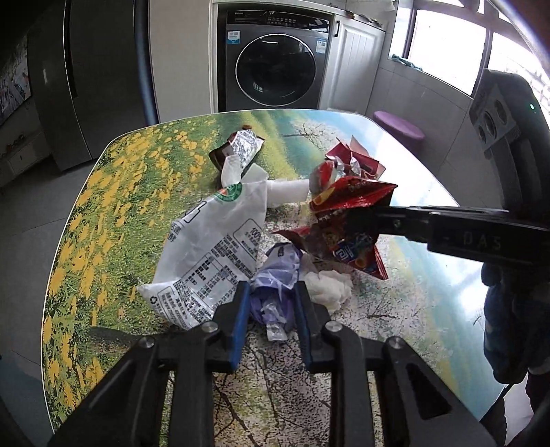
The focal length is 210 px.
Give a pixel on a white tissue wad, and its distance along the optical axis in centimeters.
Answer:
(326, 285), 13.5 centimeters

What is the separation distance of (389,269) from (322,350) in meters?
0.135

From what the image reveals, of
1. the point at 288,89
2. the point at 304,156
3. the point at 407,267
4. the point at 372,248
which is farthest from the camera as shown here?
the point at 288,89

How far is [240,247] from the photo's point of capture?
0.492ft

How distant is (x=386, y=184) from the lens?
125 mm

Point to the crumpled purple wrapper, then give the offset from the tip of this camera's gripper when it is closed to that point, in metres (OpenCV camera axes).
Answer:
(275, 272), offset (0.002, -0.010, -0.004)

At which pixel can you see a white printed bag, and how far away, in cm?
[213, 247], 14.4 cm

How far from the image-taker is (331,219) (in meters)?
0.144

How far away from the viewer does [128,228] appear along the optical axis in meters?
0.180

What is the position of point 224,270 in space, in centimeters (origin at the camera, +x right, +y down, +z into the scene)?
(-3.4, 2.8, 14.6)

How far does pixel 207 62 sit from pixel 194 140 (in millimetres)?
909

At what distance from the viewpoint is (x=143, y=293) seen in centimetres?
10.0

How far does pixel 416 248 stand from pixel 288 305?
162 mm

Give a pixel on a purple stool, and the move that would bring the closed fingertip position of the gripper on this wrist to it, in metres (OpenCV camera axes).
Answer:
(398, 129), offset (0.599, -0.520, 0.653)

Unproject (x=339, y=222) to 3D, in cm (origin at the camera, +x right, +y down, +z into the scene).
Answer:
(4.7, -0.6, 14.2)

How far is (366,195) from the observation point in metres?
0.134

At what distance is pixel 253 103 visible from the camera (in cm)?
109.6

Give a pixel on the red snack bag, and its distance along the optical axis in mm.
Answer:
(347,213), 136 mm

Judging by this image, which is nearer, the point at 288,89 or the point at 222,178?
the point at 222,178

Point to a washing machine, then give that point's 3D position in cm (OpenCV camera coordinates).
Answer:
[275,65], at (1.7, -93.6, 92.4)

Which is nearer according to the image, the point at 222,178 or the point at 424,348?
the point at 424,348

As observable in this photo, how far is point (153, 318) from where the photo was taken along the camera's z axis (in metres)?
0.131
